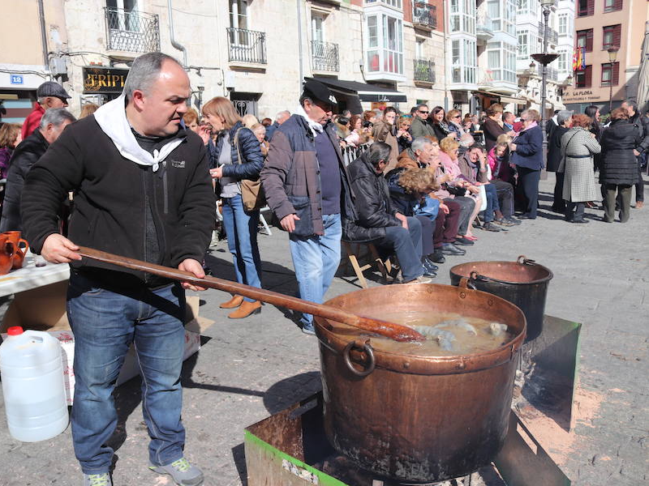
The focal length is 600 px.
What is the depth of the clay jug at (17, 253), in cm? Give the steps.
Edges: (7, 231), (20, 268)
Physical span ≈ 24.9 cm
Apparent span = √((20 - 7)² + (268 - 231)²) = 39 px
Distance from the camera = focal length × physical span / apparent span = 600 × 24.9 / 39 = 383.1 cm
